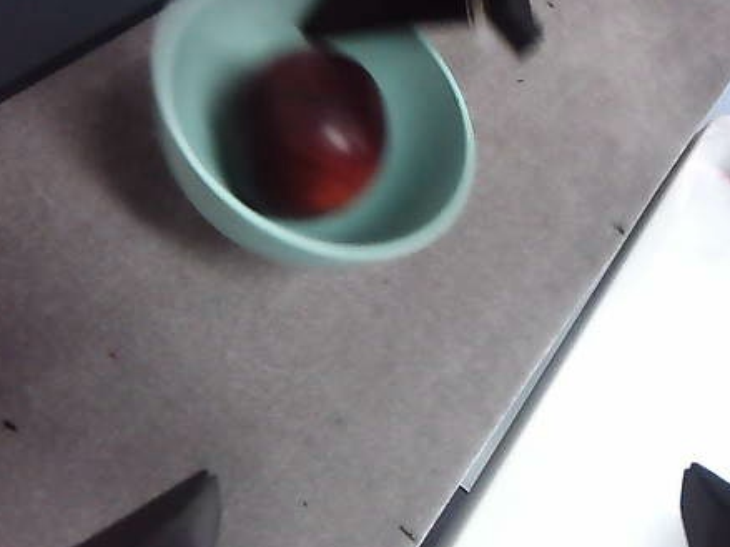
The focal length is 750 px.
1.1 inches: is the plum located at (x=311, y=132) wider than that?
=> Yes.
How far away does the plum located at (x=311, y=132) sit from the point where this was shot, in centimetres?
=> 30.1 centimetres.
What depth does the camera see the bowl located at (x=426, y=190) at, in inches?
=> 13.5 inches.
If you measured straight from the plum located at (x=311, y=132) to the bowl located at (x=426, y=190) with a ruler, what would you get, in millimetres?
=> 63 millimetres.
